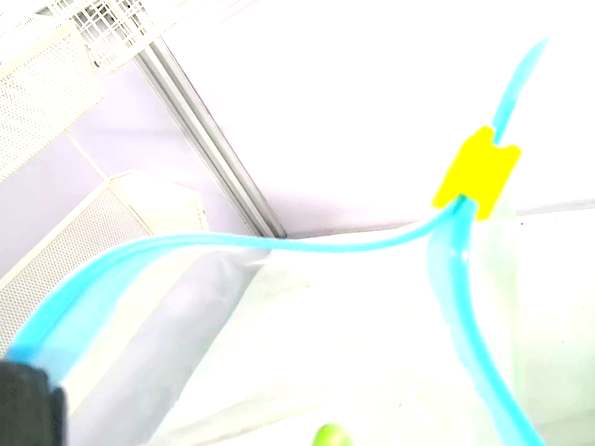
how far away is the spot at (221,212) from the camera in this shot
67.1cm.

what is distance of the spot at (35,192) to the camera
47.7cm.

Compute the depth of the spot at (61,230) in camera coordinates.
48.0cm.

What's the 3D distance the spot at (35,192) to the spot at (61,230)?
4.6cm.

